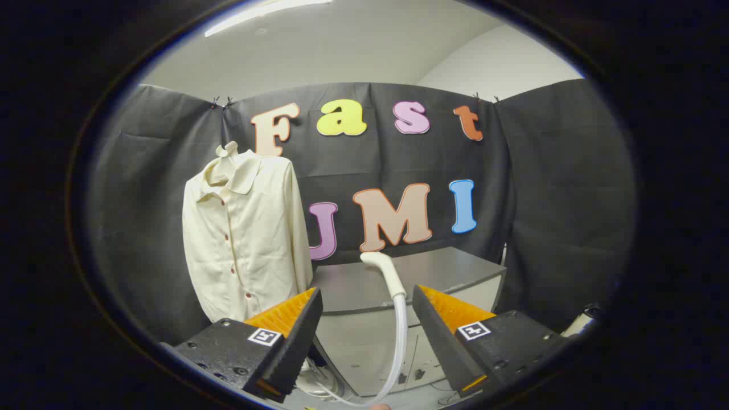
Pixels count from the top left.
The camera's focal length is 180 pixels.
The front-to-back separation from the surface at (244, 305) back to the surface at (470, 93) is 25.1 in.
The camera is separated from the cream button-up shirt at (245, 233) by 14.5 in.
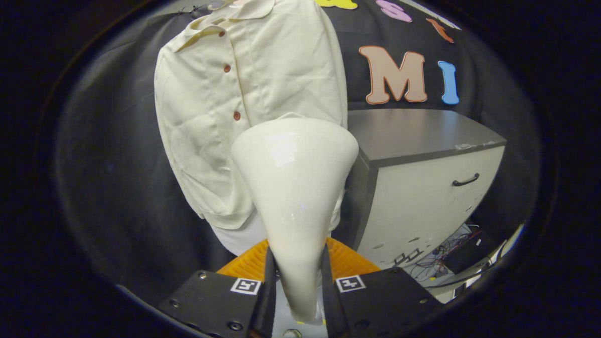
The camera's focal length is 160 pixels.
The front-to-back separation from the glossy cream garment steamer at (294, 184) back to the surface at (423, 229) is 8.7 in.
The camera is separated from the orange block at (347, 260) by 3.6 in.
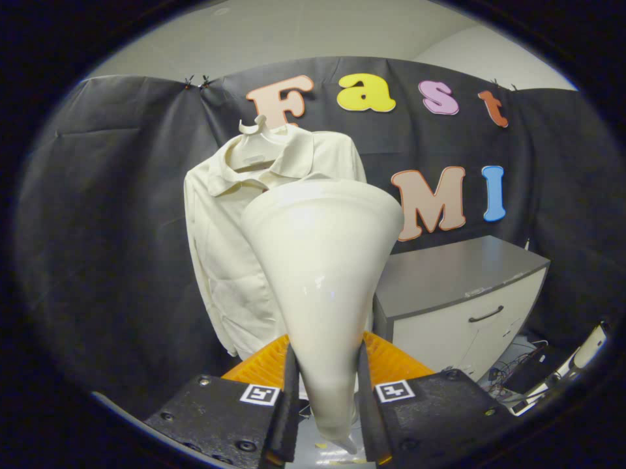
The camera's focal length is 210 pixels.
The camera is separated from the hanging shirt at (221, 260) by 16.5 in.
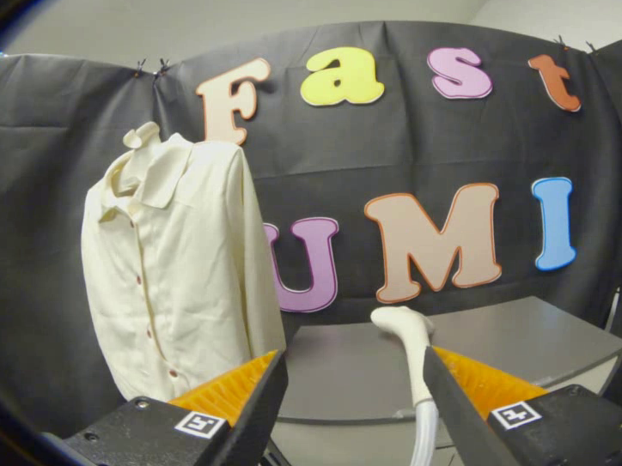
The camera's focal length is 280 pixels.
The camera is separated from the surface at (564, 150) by 20.2 in.
